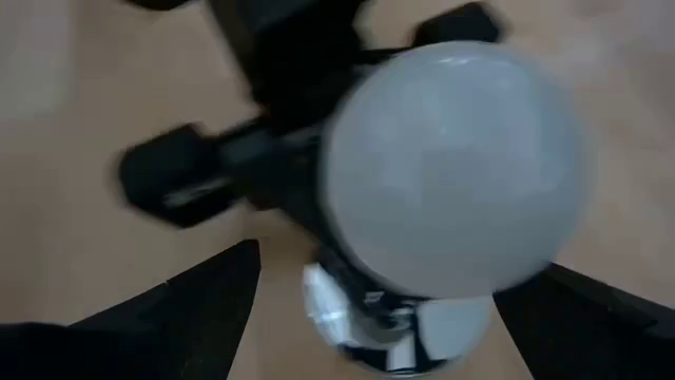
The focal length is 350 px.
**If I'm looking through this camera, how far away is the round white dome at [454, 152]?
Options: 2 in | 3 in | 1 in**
3 in

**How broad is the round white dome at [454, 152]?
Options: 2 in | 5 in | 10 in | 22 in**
2 in

